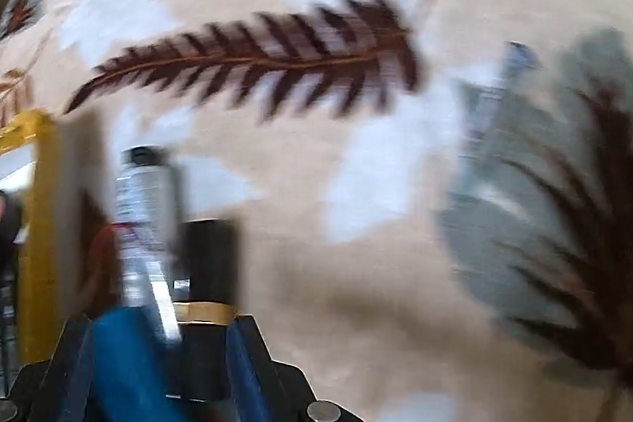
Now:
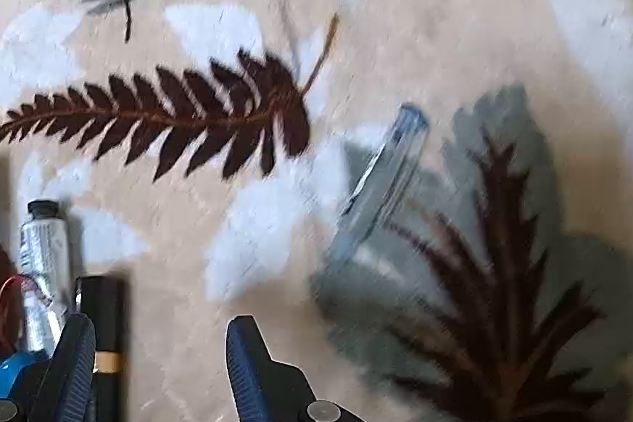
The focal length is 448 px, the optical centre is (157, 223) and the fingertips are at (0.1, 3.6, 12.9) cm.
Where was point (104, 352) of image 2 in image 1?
[210, 302]
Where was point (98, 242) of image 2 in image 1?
[204, 188]
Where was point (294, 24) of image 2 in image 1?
out of view
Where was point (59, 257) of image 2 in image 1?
[161, 206]
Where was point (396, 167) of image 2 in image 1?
[510, 104]
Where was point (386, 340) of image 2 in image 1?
[514, 280]
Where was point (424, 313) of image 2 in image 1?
[550, 252]
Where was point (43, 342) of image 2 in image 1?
[143, 297]
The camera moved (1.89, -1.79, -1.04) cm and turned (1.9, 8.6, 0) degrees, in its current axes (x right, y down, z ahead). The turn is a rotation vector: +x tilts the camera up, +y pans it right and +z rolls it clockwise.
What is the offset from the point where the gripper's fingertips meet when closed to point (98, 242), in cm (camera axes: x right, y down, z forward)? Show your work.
Match in image 1: (204, 188)
Lens distortion: small
Corrected for the turn = (204, 188) rotated by (-1.9, -8.6, 0) degrees = (137, 203)
Shift in x = 137 - 98 = 39 px
Pixels from centre = 137 - 157 = -20 px
Depth = (focal length · move right - pixels from centre · move ahead) / shift = (448 · 1.89 - (-20) · (-1.04)) / 39 = (846.72 - 20.8) / 39 = 825.92 / 39 = 21.2 cm
Right of the camera = (x - centre x) · depth / focal length = (98 - 157) · 21.2 / 448 = -2.8 cm
Down from the camera = (y - centre y) · depth / focal length = (242 - 223) · 21.2 / 448 = 0.9 cm
From the fingertips = (right, down, depth) - fingertips = (-2.8, 0.9, 21.2) - (0.1, 3.6, 12.9) = (-2.9, -2.7, 8.3) cm
Between the fingers? no
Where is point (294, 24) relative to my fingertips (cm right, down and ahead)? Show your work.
Match in image 1: out of view, so can't triangulate
Depth by eye ≈ 18.5 cm
Right of the camera ≈ 6.3 cm
Down from the camera ≈ -9.2 cm
From the fingertips = (right, down, depth) - fingertips = (6.3, -9.2, 18.5) - (0.1, 3.6, 12.9) = (6.2, -12.8, 5.6) cm
Between the fingers? no
